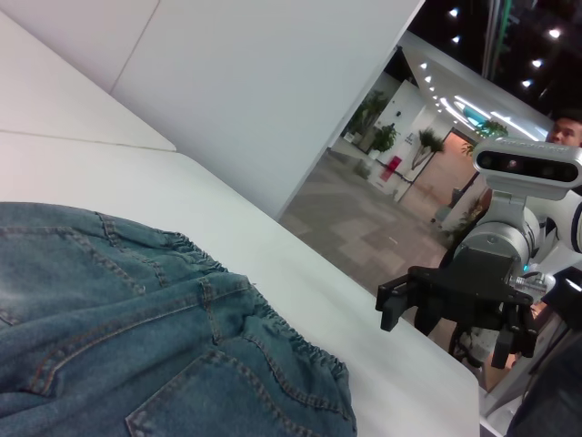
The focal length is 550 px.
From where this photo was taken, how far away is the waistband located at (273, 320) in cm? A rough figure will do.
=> 51
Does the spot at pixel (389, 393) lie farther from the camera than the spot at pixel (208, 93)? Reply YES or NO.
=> NO
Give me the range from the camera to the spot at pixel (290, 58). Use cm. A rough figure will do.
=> 90
